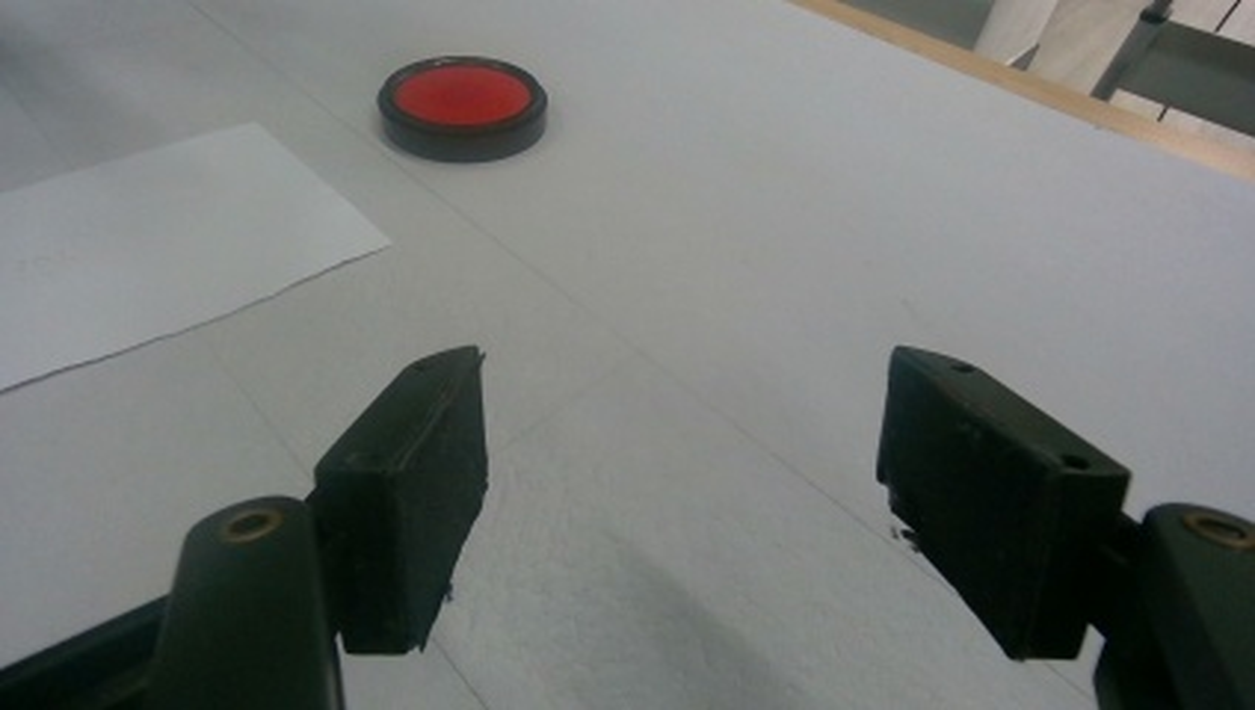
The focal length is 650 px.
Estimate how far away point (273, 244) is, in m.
0.212
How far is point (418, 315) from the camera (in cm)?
19.6
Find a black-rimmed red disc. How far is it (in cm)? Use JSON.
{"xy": [463, 105], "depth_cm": 26.2}
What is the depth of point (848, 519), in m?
0.161
